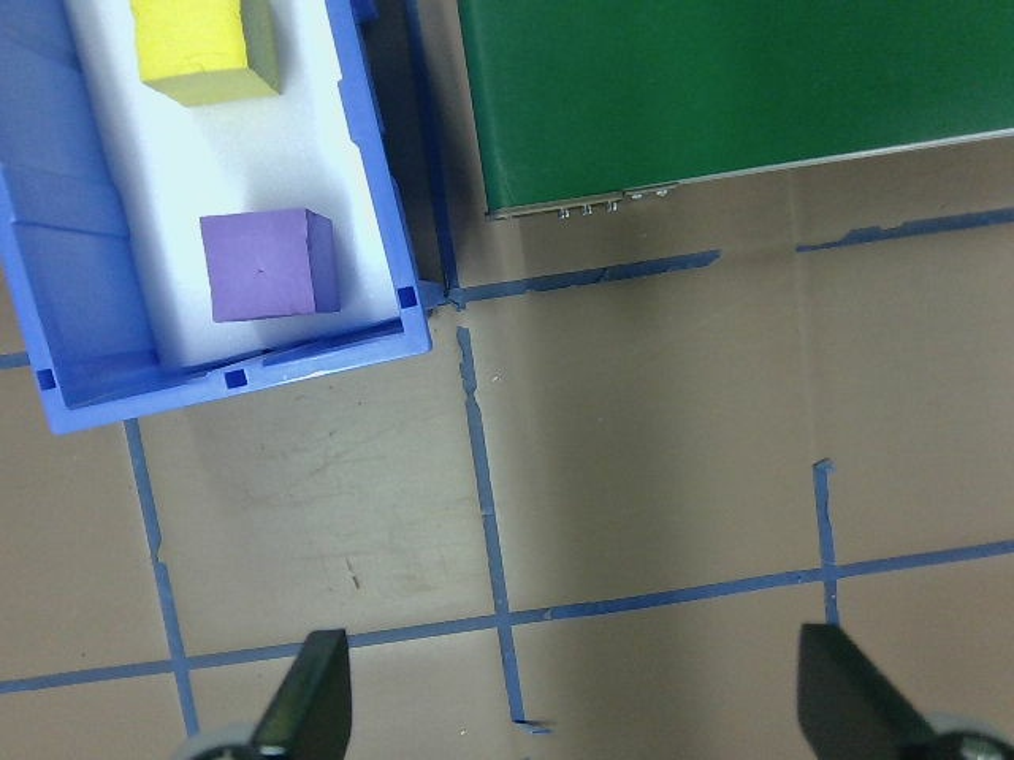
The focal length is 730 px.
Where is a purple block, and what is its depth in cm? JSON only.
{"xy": [266, 263], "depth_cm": 41.1}
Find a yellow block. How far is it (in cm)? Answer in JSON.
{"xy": [198, 45], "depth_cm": 40.0}
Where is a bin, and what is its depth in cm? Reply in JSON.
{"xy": [64, 303], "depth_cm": 39.4}
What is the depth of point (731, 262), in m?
0.505
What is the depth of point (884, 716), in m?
0.109
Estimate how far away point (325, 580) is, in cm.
53.5
